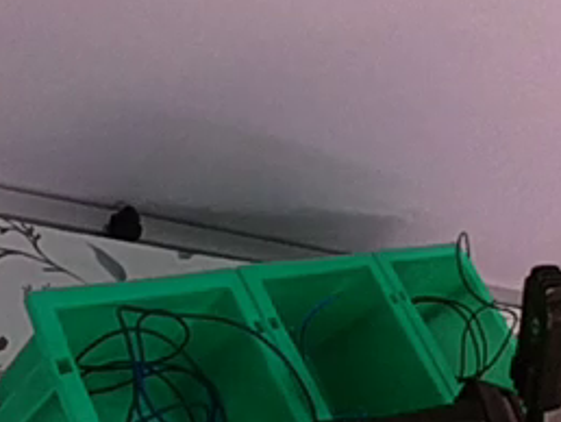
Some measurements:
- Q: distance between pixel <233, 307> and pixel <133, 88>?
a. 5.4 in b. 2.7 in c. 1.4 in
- a.
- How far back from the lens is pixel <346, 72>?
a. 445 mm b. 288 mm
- a.
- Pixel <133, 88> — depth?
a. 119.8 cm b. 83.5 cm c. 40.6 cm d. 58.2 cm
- c.
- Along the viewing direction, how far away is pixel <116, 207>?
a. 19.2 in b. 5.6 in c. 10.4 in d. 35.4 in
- a.
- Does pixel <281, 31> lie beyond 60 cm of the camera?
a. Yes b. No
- b.
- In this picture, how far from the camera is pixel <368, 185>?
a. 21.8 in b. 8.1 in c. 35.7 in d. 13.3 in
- a.
